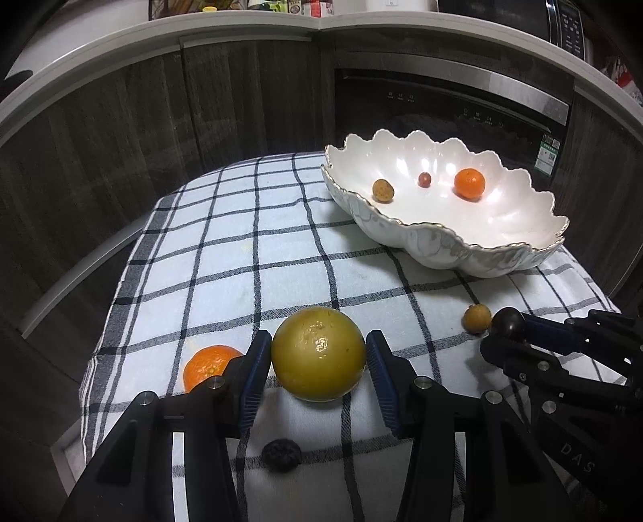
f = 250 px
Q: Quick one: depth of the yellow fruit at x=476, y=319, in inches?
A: Roughly 6.0 inches.
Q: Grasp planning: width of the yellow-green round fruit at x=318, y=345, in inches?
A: That'd be about 1.7 inches.
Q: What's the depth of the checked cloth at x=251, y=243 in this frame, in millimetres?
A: About 242 millimetres from the camera.
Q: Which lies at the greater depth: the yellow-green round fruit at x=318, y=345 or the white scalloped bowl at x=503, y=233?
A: That's the white scalloped bowl.
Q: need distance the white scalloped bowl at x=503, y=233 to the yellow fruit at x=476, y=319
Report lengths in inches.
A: Around 6.2 inches, point to point.
